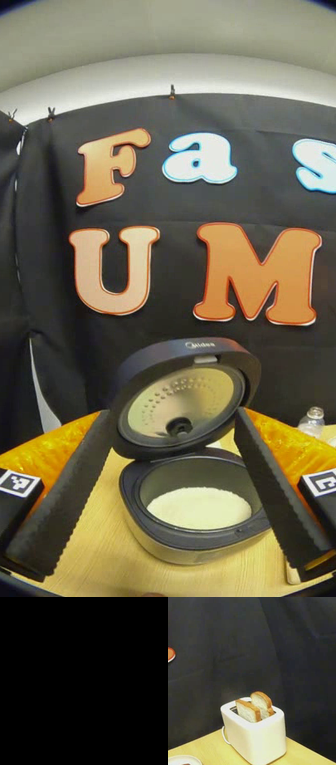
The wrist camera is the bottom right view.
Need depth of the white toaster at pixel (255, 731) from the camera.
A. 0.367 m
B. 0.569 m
A
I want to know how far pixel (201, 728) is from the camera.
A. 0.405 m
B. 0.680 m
B
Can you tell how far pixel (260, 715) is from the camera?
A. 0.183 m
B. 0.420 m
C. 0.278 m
B
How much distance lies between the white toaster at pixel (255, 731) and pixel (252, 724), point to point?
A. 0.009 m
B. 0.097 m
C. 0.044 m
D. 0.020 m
D
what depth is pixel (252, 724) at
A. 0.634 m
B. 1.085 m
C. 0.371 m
C
